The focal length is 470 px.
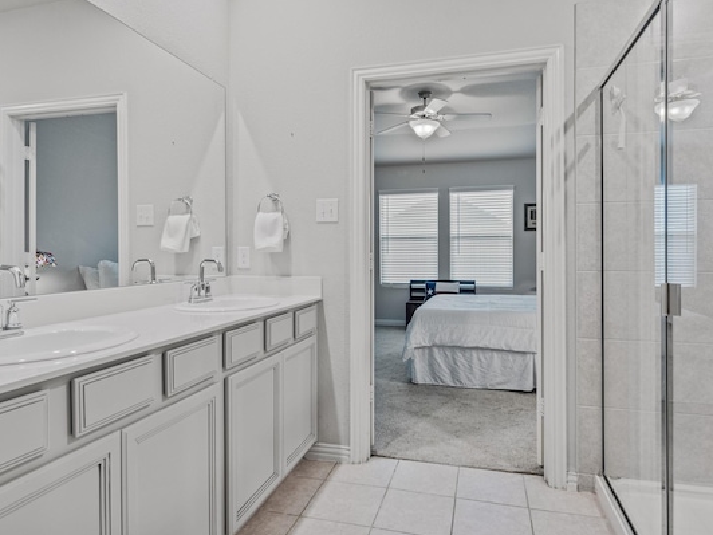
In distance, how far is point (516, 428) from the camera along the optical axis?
2.92 m

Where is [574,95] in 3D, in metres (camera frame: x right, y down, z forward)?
(0.99, -0.78, 2.12)

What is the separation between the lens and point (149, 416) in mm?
1252

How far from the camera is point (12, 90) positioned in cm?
146

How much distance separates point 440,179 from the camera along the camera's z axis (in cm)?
694

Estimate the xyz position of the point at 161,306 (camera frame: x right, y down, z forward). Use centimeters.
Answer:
(-86, 17, 210)

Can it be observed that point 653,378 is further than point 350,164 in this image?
No

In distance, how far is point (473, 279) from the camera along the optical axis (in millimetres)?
6795

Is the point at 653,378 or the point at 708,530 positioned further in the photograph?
the point at 653,378

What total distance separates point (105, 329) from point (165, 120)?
3.65ft

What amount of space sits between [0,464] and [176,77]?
6.02 ft

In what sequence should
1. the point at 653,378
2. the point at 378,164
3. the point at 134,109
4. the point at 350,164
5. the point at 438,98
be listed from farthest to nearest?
the point at 378,164
the point at 438,98
the point at 350,164
the point at 134,109
the point at 653,378

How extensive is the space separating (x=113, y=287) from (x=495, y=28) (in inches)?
80.3

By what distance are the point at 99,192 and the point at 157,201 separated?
0.99 ft

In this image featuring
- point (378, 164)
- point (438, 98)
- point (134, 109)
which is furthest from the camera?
point (378, 164)

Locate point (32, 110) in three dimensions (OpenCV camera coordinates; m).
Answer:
(-1.04, -0.50, 1.52)

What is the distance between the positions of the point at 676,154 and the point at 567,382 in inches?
46.9

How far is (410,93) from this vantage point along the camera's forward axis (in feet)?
12.7

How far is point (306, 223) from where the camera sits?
97.9 inches

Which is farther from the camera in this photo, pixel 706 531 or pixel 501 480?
pixel 501 480

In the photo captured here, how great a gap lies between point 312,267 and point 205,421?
44.6 inches

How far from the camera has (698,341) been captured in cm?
132

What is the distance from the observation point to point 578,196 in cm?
211
